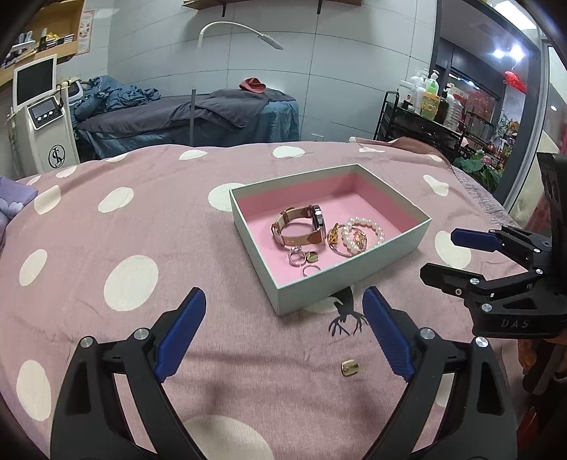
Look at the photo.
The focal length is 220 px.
**Is it the case that point (174, 116) lies farther from the camera than point (229, 57)? True or false?**
False

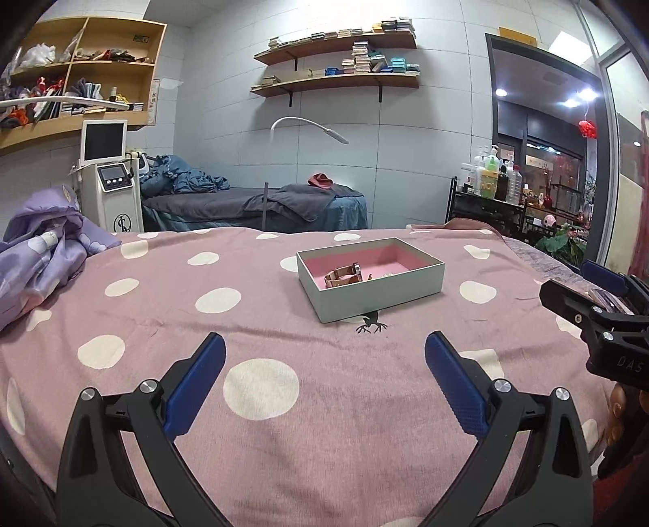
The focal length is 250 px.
**Is it the case that point (191, 213) lies farther from the camera than point (190, 110)? True or false?**
False

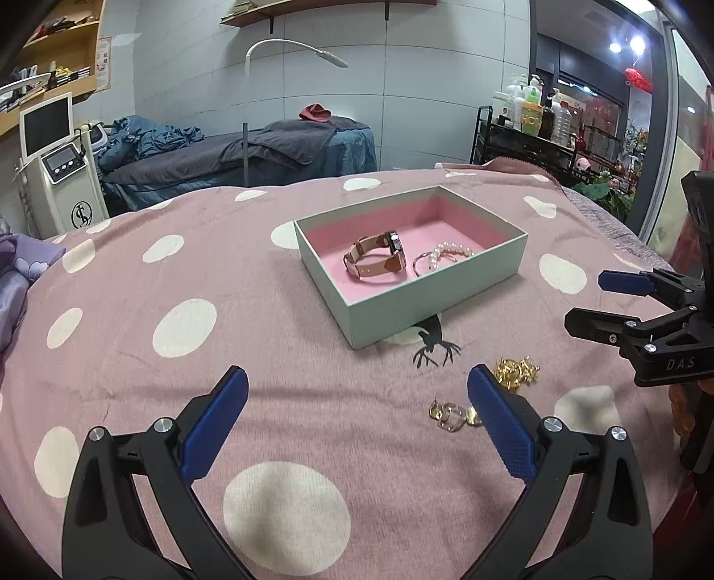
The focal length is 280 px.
**Is it the case that point (421, 159) lies farther from the camera than point (351, 392)? True or false?**
True

